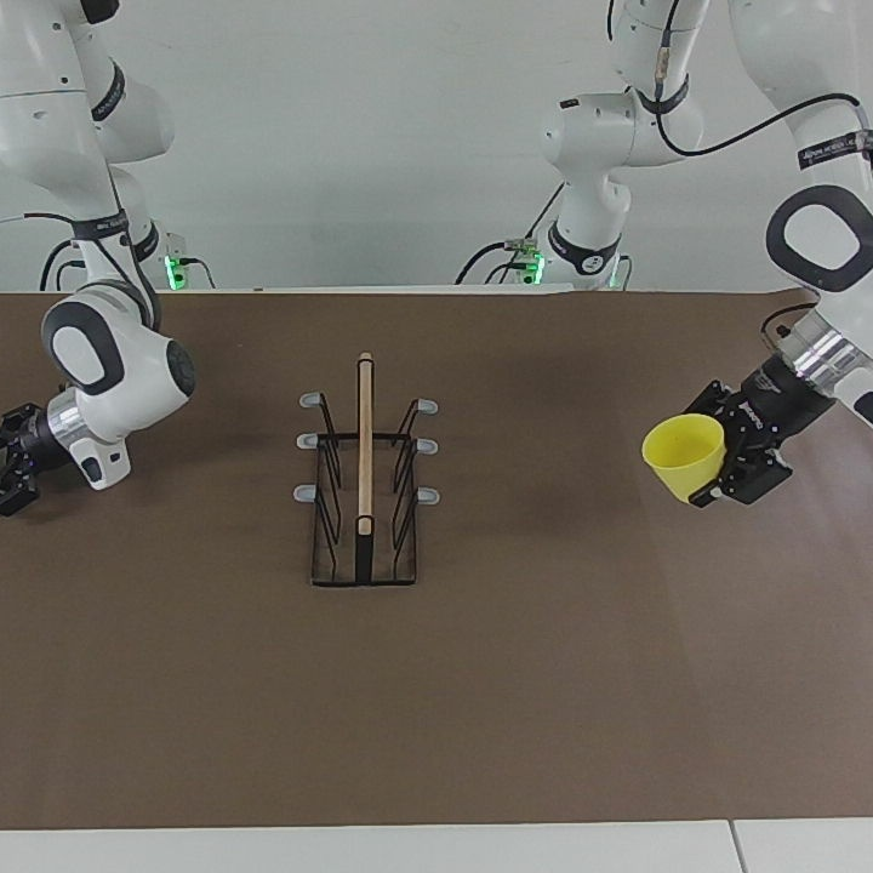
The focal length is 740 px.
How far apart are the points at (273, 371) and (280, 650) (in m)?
0.439
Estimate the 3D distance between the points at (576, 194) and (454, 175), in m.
0.637
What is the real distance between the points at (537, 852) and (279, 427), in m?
0.621
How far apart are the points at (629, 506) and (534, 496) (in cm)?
12.9
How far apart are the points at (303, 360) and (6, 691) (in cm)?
60.4
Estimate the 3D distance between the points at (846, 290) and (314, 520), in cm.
64.2
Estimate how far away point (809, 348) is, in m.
0.711
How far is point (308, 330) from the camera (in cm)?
119.7
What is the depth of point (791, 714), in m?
0.857
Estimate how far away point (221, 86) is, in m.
1.595
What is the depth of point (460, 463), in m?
1.050
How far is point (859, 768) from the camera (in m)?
0.825
